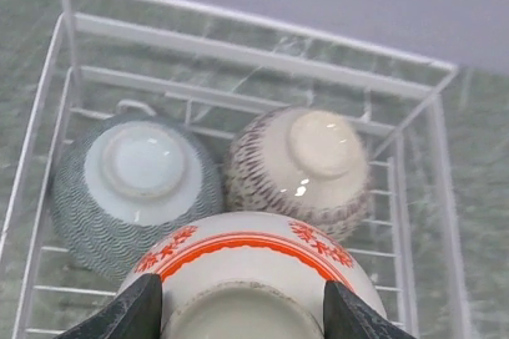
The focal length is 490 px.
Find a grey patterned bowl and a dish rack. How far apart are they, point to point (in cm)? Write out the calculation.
Grey patterned bowl: at (136, 178), depth ≈ 28.1 cm
Dish rack: at (175, 60), depth ≈ 44.0 cm
Difference across the image ≈ 12.3 cm
Depth difference = 44.0 − 28.1 = 15.9 cm
Distance = √(difference across the image² + depth difference²) = √(12.3² + 15.9²) = 20.1 cm
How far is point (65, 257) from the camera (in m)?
0.357
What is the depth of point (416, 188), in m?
0.451
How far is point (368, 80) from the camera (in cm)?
34.4
